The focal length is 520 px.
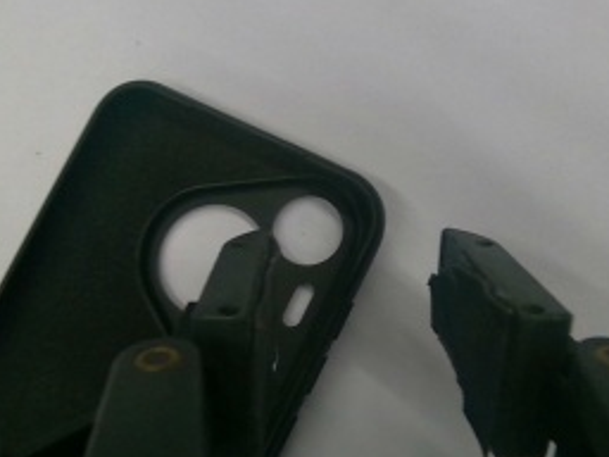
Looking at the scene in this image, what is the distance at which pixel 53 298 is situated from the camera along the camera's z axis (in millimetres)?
136

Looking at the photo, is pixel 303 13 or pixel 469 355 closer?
pixel 469 355

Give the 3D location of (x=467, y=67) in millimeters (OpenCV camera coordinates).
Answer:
(43, -42, 137)

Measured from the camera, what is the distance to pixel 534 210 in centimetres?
12.9

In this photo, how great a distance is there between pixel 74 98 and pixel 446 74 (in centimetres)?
10.3

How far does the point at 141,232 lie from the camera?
0.137 m

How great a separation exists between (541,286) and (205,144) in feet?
0.304

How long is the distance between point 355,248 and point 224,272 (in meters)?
0.052

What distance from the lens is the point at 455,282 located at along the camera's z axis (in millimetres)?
90

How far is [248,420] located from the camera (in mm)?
73

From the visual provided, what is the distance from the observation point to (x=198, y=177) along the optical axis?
0.137m

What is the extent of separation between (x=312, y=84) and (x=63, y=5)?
0.257 ft

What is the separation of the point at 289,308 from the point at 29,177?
82mm

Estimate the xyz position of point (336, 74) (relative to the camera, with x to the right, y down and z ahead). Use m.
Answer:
(0.009, -0.041, 0.140)

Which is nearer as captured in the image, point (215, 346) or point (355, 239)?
point (215, 346)

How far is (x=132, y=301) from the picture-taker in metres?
0.134

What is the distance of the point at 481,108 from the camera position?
134mm

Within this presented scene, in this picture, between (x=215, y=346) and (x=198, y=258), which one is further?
(x=198, y=258)

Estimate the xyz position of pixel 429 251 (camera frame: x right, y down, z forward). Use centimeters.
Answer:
(3.1, 0.6, 12.9)

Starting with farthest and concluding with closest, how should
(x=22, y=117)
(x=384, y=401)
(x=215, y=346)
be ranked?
1. (x=22, y=117)
2. (x=384, y=401)
3. (x=215, y=346)

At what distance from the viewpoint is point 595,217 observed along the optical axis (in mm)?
127

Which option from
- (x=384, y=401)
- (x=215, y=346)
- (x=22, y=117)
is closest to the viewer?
(x=215, y=346)

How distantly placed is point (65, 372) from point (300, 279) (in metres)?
0.065
